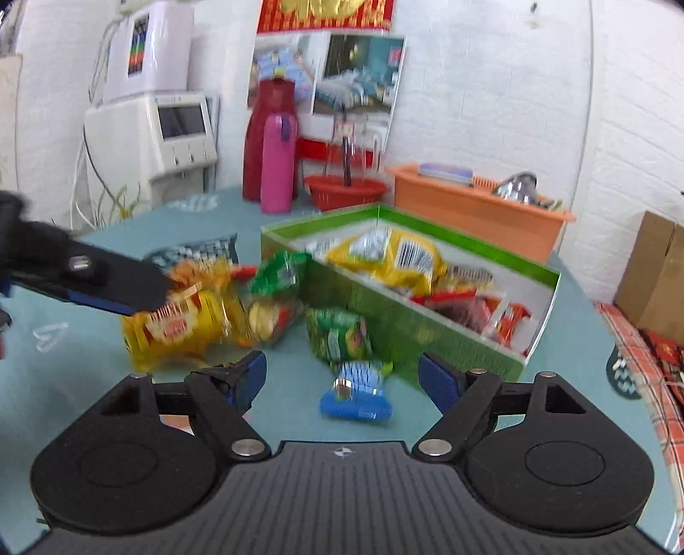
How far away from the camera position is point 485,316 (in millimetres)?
201

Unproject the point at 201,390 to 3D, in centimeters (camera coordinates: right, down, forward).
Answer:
(-3.9, 3.1, 7.6)

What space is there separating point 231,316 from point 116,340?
0.13 m

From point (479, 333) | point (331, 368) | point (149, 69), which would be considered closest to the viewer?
point (479, 333)

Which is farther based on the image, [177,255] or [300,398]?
[177,255]

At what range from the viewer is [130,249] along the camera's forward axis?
40.4cm

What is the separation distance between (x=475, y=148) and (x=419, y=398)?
58.2cm

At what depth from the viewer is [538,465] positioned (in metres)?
0.04

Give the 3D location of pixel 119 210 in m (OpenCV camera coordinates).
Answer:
(-0.623, -0.183, 0.709)

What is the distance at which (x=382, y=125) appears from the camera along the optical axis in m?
0.64

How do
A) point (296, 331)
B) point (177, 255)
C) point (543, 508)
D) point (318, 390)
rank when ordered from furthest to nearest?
point (177, 255) > point (296, 331) > point (318, 390) > point (543, 508)

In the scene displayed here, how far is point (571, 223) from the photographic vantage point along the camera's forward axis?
58.5cm

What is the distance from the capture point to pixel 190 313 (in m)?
0.20

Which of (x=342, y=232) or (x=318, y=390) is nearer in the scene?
(x=318, y=390)

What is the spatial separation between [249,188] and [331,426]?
2.003ft

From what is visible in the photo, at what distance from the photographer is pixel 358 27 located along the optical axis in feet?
1.84

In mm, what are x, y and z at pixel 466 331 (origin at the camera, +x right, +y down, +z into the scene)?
(77, 35, 190)

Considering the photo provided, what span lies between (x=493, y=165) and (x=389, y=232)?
48.9 centimetres

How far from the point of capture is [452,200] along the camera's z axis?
0.43 m

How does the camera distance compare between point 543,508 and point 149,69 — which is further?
point 149,69

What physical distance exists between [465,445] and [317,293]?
0.23 metres

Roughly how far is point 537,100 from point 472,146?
0.637 ft

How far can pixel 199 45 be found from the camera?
70.5cm
